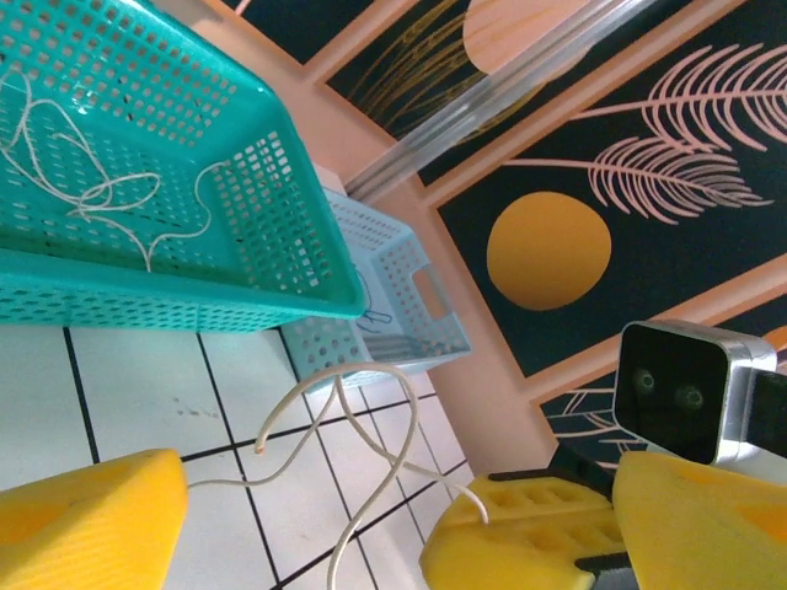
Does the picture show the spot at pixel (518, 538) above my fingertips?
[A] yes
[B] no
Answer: B
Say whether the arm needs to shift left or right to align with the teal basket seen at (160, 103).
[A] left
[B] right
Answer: A
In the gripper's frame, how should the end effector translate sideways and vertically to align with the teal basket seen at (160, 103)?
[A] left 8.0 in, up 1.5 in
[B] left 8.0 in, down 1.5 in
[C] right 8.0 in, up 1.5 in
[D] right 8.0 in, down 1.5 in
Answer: A
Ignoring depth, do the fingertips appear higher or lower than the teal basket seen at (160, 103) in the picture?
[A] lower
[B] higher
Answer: A
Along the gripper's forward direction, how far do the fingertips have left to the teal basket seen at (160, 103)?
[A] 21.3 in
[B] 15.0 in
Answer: B
